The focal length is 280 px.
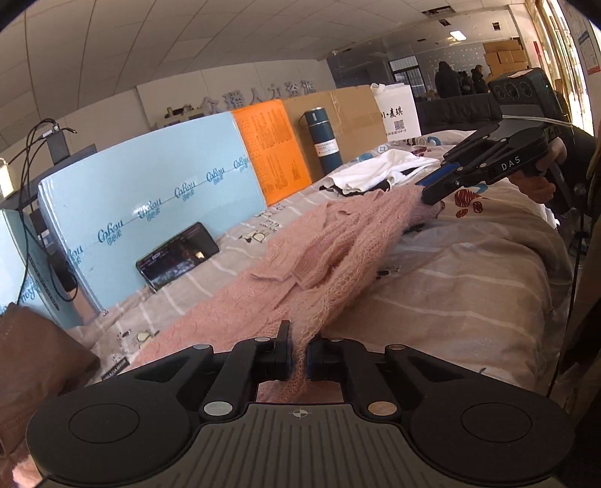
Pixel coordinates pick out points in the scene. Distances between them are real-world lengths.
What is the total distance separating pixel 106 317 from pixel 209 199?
303mm

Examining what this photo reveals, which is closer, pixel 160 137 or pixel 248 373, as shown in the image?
pixel 248 373

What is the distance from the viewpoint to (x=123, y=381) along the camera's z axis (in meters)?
0.063

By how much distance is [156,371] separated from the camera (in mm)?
75

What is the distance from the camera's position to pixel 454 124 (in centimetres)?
165.9

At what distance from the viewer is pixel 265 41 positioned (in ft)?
11.408

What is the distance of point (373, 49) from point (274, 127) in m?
5.930

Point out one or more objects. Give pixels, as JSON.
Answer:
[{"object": "pink knit sweater", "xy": [300, 262]}, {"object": "bed", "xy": [469, 285]}]

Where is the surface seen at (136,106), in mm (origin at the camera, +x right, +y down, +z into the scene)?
(-2472, -2290, 3210)

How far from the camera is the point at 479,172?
20.2cm

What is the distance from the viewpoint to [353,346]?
9.9 centimetres

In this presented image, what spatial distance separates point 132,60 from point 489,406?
399.8cm

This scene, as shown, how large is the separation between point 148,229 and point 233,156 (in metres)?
0.264

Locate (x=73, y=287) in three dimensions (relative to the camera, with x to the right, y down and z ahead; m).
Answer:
(-0.359, 0.045, 0.331)

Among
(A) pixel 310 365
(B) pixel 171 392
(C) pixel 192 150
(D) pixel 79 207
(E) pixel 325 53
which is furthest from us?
(E) pixel 325 53

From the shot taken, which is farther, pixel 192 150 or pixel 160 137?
pixel 192 150

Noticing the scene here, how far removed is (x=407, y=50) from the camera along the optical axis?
4.249 meters

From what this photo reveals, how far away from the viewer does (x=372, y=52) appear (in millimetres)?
4688
